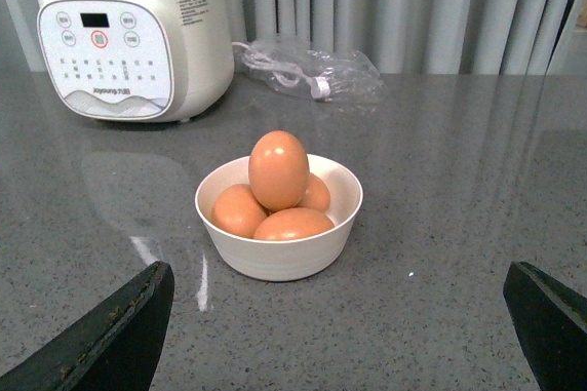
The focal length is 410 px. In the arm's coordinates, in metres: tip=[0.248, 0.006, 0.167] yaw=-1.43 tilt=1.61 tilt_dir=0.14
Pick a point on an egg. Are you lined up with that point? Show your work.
Egg: at (278, 169)
Spot straight below the gripper: below the image
Error right in the image ~ -0.023 m
Error up in the image ~ 0.167 m
Image right, in the arm's axes = (cos(yaw), sin(yaw)) = (cos(-1.43), sin(-1.43)) = (0.140, -0.990)
Image up, in the arm's axes = (-sin(yaw), cos(yaw)) = (0.990, 0.140)
Move = error right * image right + error up * image up = -0.023 * (0.140, -0.990) + 0.167 * (0.990, 0.140) = (0.162, 0.046) m
Target = tip + move = (0.248, 0.006) + (0.162, 0.046) = (0.410, 0.052) m
Distance to move = sqrt(0.162**2 + 0.046**2) = 0.168 m
Lined up (within 0.02 m)? 0.168 >= 0.02, so no
